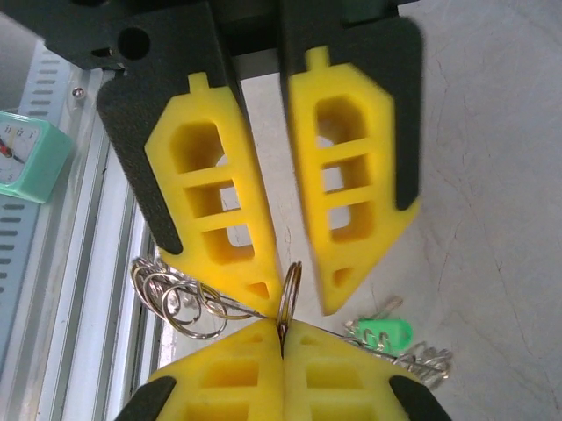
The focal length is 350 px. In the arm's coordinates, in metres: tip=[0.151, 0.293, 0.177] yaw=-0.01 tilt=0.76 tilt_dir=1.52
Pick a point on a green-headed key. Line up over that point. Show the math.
Green-headed key: at (379, 332)
Going straight down, the gripper lands at: (273, 328)
Error right in the image ≈ 0.076 m
Error up in the image ≈ -0.004 m
Image right, in the arm's axes = (cos(yaw), sin(yaw)) = (cos(-0.01), sin(-0.01)) = (1.000, -0.010)
Image up, in the arm's axes = (-sin(yaw), cos(yaw)) = (0.010, 1.000)
Move = error right · image right + error up · image up = 0.076 · (1.000, -0.010) + (-0.004) · (0.010, 1.000) = (0.076, -0.005) m
New position = tip + move = (0.151, 0.293) + (0.076, -0.005) = (0.227, 0.288) m
Length of the move = √(0.076² + (-0.005)²) = 0.076 m
Lined up before the move (within 0.02 m)? 0.076 ≥ 0.02, so no
